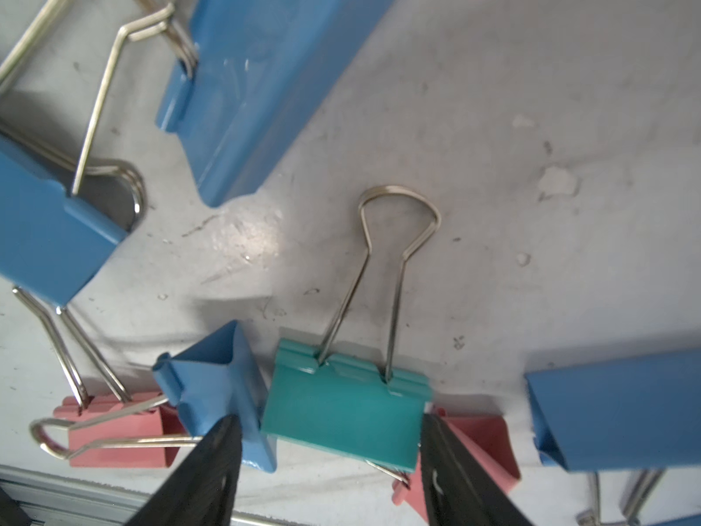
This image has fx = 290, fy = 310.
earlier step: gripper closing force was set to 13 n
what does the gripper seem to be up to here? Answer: it seems to be picking up or putting down a binder clip among several others.
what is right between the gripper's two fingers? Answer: a teal binder clip is between the gripper's fingers.
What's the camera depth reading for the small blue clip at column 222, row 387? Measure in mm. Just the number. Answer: 81
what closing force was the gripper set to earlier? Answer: 13 n
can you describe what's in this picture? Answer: a black gripper is at a teal binder clip, with blue and pinkish-red binder clips scattered around it on a scuffed pale grey surface.
